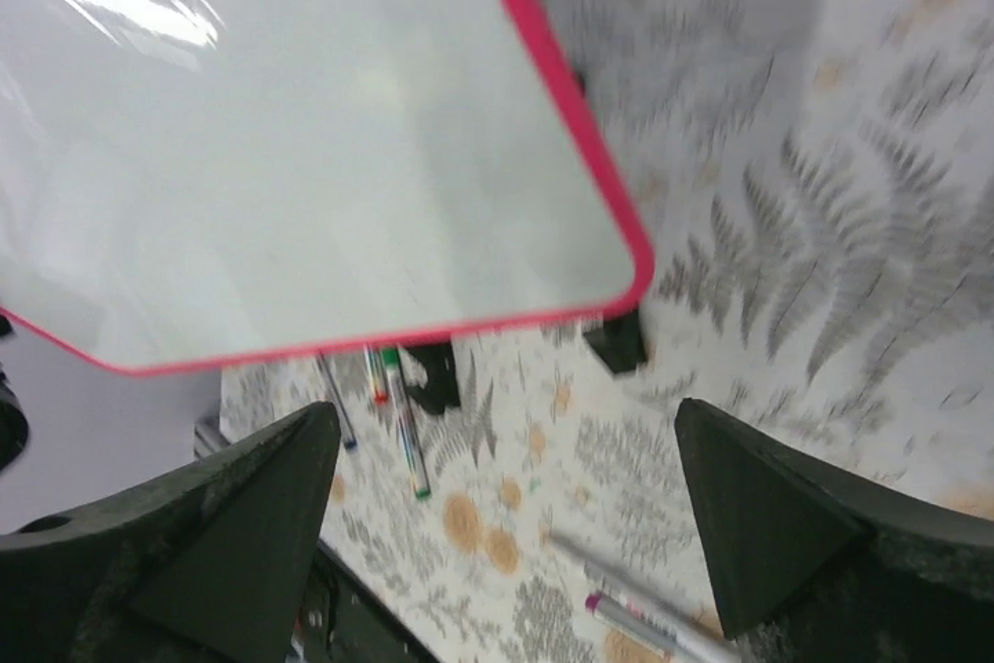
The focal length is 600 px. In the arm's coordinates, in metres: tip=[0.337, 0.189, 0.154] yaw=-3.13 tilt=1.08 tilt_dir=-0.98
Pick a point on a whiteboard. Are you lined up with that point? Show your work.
Whiteboard: pixel (238, 180)
Spot straight below the gripper: (767, 366)
Offset right in the image ≈ -0.097 m
Offset up in the image ≈ 0.068 m
Image right, in the arm's axes = (cos(yaw), sin(yaw)) = (cos(-3.13), sin(-3.13)) = (-1.000, -0.012)
Image up, in the arm's axes = (-sin(yaw), cos(yaw)) = (0.012, -1.000)
Move = offset right × image right + offset up × image up = -0.097 × (-1.000, -0.012) + 0.068 × (0.012, -1.000) = (0.098, -0.067) m
Target = tip + move = (0.337, 0.189) + (0.098, -0.067) = (0.435, 0.122) m
Distance to move = √(0.098² + (-0.067)²) = 0.119 m
Lined up (within 0.02 m)? 0.119 ≥ 0.02, so no
